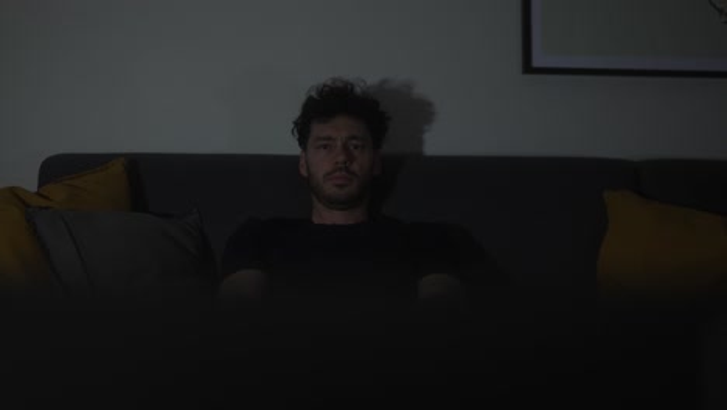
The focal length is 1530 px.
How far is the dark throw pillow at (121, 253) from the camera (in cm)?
273.1
